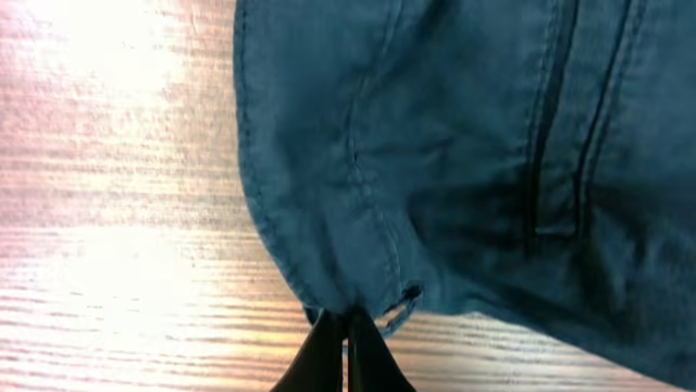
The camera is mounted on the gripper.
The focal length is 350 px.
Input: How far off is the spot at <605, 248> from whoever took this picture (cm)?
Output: 16.9 cm.
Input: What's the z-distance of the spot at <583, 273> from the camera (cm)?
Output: 17.0 cm.
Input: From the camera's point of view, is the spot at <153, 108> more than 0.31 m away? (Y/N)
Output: N.
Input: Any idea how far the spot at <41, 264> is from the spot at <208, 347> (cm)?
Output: 7.5 cm.
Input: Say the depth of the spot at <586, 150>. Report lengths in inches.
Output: 6.2 in.
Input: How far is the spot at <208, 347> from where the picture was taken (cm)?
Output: 15.9 cm.
